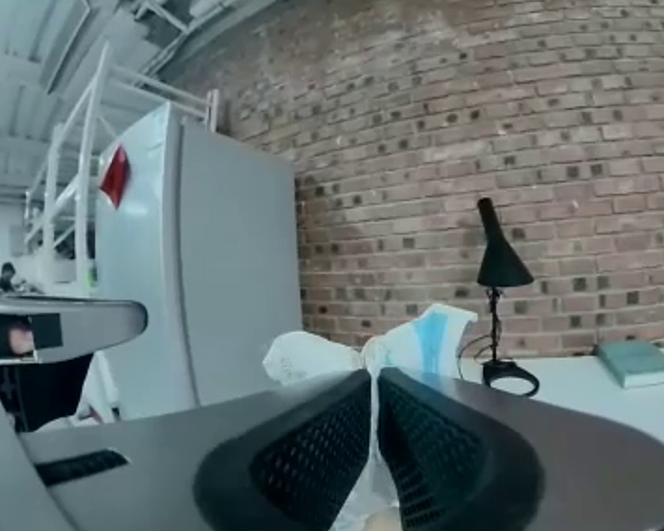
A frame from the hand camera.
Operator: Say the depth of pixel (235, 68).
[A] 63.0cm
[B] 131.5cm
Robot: B
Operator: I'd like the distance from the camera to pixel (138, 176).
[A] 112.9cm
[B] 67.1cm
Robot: B
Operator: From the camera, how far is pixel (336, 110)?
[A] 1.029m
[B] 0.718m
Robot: A
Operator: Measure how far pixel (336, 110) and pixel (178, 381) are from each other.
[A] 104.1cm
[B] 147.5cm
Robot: A
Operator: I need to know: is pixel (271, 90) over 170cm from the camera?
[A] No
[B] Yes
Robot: A
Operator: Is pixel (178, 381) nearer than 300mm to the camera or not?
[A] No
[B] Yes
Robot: A
